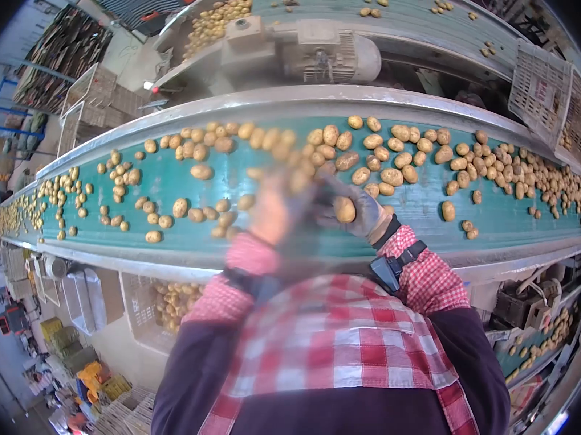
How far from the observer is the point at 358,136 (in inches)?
20.04

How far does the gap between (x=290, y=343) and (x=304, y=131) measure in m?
0.461

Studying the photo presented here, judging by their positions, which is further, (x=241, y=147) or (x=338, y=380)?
(x=241, y=147)

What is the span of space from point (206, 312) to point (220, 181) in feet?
1.167

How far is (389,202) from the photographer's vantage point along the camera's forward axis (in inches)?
20.30

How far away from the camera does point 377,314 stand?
22.9 centimetres

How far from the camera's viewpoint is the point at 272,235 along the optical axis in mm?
389

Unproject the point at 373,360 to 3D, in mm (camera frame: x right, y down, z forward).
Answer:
(80, 136, 171)

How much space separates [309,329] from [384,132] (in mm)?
480

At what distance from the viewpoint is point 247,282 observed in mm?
356

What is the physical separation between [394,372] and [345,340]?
0.062 metres

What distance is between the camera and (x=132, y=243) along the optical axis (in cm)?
59.8

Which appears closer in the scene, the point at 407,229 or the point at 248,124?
the point at 407,229

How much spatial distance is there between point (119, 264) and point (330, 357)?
72.8cm

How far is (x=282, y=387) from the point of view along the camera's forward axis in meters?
0.161

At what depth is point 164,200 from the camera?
0.588 meters

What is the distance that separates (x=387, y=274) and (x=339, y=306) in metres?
0.148

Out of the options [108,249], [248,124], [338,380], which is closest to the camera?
[338,380]

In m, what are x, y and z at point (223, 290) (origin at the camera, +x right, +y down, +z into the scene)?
(-0.109, 0.120, 0.343)

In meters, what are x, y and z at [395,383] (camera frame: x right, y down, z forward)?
(0.096, 0.149, 0.144)

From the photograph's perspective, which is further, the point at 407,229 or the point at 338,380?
the point at 407,229

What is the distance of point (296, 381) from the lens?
0.542 feet

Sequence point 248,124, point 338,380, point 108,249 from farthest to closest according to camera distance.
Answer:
point 108,249 → point 248,124 → point 338,380
